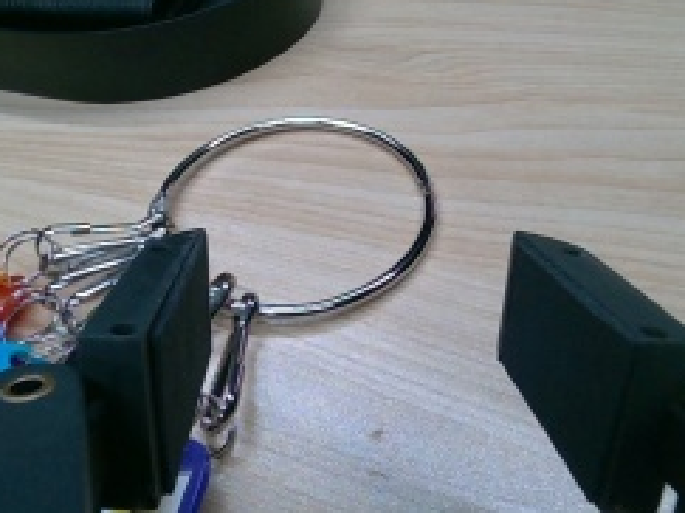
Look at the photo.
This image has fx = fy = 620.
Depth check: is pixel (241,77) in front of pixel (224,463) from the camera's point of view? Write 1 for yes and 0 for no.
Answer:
0
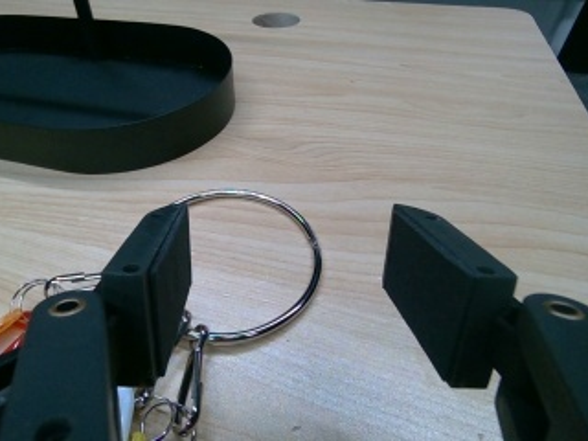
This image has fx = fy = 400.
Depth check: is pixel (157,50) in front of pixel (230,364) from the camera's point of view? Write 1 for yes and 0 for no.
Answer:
0
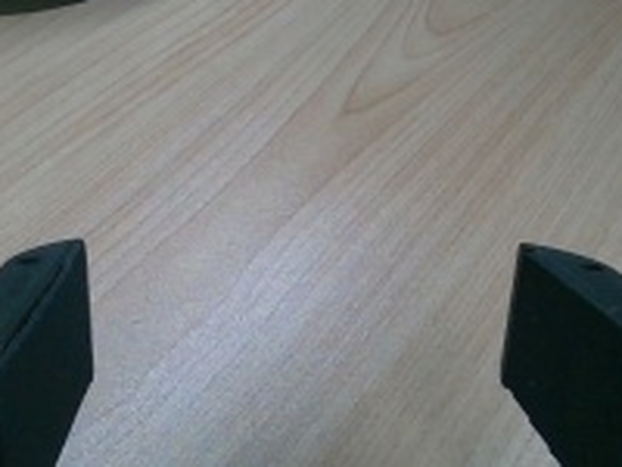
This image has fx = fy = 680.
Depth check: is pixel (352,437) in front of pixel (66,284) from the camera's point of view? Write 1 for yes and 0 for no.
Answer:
0
